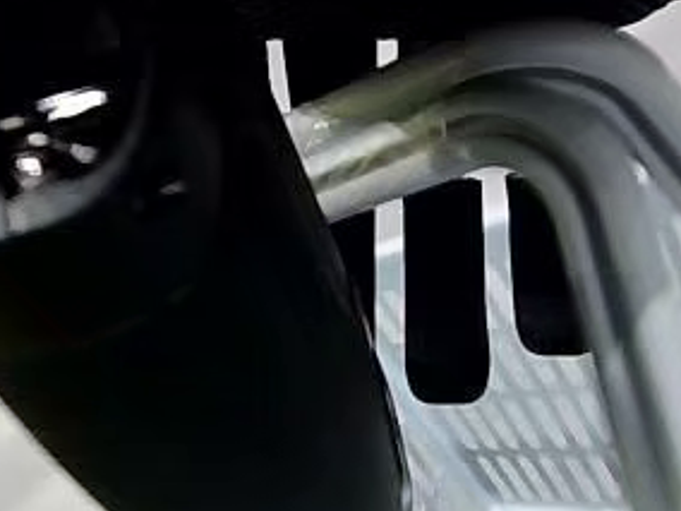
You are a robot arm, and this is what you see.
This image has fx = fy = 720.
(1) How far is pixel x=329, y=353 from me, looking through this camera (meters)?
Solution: 0.071 m
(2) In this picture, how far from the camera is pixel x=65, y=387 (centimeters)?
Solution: 6.2 cm
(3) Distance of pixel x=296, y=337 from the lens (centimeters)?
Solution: 6.7 cm
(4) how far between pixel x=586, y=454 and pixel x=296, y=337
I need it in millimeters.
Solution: 399 mm
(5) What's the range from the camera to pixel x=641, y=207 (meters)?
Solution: 0.083 m
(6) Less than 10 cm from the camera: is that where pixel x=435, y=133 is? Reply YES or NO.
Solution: YES
